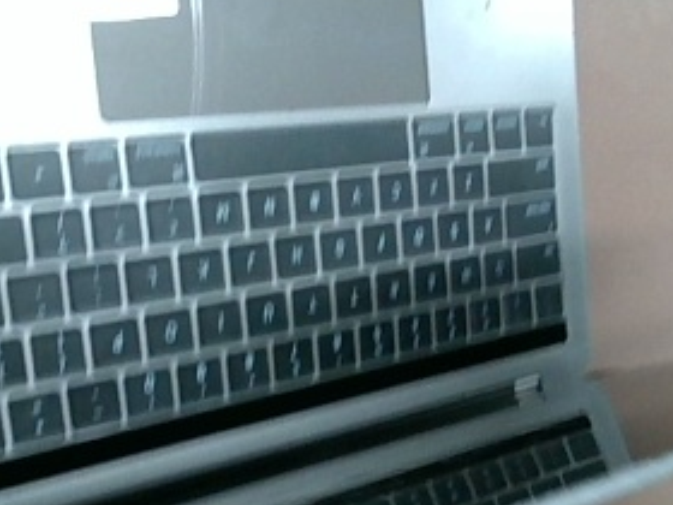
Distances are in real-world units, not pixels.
Measure the straight-line distance from the spot at pixel (215, 51) to the spot at pixel (376, 333). No need to be exact.
=> 12 centimeters
the spot at pixel (484, 30) or the keyboard located at (219, 280) nearer to camera
(Use 'N/A' if it's out of view.)
=> The keyboard located at (219, 280)
which one closer to camera, the spot at pixel (87, 32) or the spot at pixel (496, 342)?
=> The spot at pixel (87, 32)
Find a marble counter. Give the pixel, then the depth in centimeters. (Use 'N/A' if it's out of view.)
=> N/A
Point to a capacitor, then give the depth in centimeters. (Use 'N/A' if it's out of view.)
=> N/A
